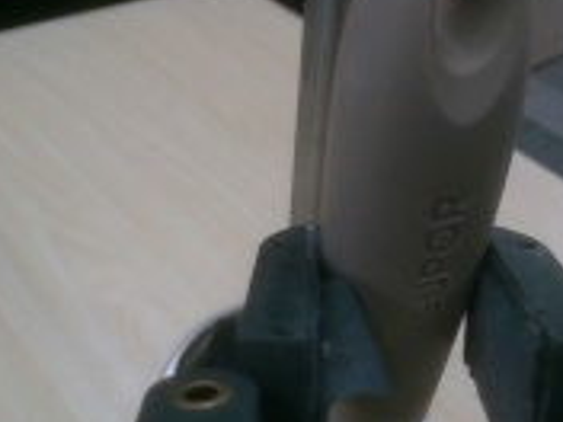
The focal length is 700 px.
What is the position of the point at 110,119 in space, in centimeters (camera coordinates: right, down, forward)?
(-13.8, -7.4, 57.7)

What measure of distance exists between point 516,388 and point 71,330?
1.209 feet

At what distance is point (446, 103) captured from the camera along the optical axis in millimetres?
79

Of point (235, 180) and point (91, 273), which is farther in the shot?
point (235, 180)

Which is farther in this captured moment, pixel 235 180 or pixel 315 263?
pixel 235 180

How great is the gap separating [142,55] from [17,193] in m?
0.210

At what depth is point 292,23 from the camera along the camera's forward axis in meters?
0.726

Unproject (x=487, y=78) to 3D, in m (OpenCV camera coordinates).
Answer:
(0.024, -0.016, 0.080)

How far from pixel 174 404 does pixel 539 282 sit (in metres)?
0.046

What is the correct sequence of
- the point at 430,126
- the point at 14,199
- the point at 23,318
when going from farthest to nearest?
the point at 14,199, the point at 23,318, the point at 430,126

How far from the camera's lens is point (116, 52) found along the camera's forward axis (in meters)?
0.659

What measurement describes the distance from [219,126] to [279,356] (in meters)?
0.515

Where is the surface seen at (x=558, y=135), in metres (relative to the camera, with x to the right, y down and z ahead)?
(0.722, -0.196, 1.769)

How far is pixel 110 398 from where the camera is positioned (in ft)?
1.243

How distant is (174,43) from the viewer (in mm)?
677

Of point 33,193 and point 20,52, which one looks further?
point 20,52

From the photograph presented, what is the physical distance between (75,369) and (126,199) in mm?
147

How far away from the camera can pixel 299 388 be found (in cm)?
7.4

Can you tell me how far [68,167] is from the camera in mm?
526

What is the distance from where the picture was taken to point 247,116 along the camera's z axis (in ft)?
1.946

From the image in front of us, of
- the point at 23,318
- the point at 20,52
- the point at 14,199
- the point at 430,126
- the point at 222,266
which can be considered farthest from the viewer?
the point at 20,52

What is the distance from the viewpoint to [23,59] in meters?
0.637

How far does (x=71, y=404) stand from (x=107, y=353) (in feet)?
0.120
